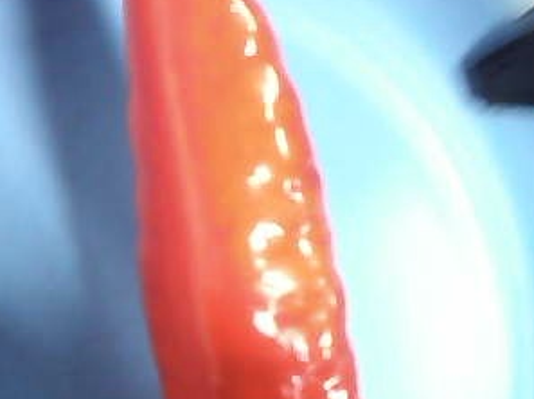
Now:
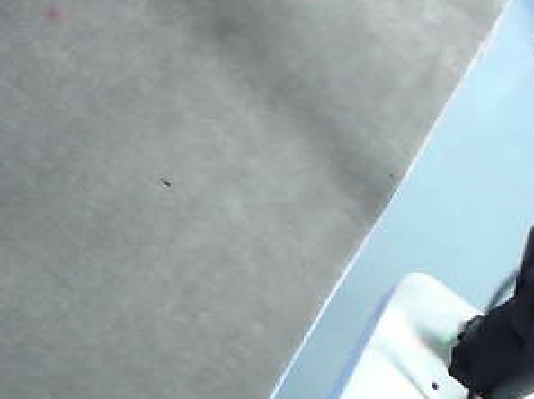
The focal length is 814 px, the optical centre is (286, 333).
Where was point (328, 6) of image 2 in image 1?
out of view
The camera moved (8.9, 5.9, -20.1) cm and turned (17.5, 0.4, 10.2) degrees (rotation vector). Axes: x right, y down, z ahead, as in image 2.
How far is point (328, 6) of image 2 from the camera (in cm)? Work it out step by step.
Same point in image 1: out of view, so can't triangulate
Depth by eye: about 65.0 cm
